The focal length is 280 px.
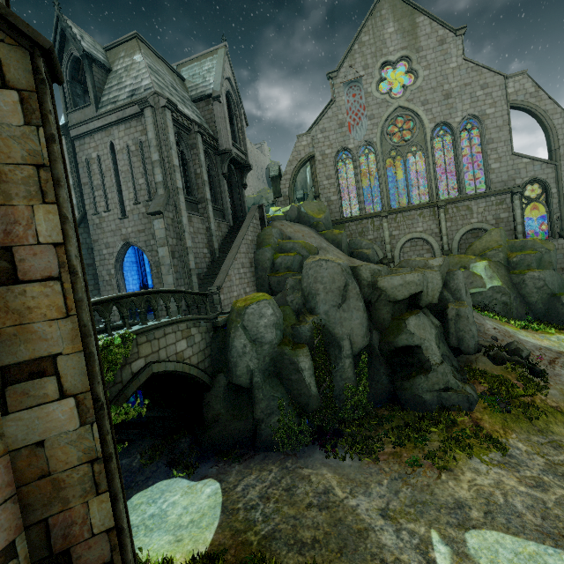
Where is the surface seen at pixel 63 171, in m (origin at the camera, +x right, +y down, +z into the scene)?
(-2.94, -1.49, 3.80)

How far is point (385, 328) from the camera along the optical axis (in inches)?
579

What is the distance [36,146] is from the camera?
10.9 ft

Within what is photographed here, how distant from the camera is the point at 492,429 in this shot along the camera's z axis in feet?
38.4

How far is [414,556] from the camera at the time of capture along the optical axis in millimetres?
7492

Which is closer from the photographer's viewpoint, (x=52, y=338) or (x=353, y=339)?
(x=52, y=338)

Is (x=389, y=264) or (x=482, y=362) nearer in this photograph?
(x=482, y=362)

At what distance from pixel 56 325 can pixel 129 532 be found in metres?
3.25

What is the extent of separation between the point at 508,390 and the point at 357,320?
298 inches

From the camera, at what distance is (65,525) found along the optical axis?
11.1 ft

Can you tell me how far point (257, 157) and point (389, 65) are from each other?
129ft

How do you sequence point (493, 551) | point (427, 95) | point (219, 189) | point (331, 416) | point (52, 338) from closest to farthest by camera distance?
point (52, 338)
point (493, 551)
point (331, 416)
point (219, 189)
point (427, 95)

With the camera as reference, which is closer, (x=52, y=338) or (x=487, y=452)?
(x=52, y=338)

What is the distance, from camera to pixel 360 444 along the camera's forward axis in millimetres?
11961

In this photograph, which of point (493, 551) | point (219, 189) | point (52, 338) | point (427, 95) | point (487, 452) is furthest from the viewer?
point (427, 95)

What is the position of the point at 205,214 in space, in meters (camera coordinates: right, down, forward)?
(-5.22, -4.62, 19.31)

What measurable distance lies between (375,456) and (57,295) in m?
12.5

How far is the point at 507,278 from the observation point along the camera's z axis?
21.3m

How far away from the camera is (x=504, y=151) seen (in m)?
24.3

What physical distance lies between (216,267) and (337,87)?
22540 millimetres

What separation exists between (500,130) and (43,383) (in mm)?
33347

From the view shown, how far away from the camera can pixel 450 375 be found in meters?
13.2

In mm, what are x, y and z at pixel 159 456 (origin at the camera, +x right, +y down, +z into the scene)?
(-5576, 7951, 12883)
